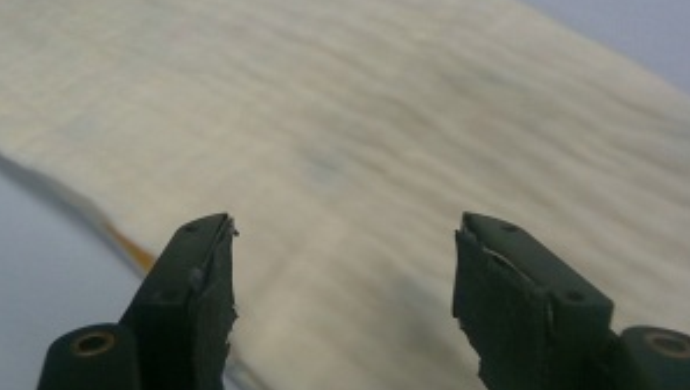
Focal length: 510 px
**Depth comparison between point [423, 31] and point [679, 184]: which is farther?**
point [423, 31]

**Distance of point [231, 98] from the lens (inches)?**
roughly 6.9 inches

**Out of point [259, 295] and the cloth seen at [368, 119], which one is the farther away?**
the cloth seen at [368, 119]

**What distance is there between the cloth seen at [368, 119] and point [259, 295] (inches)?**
roughly 2.7 inches

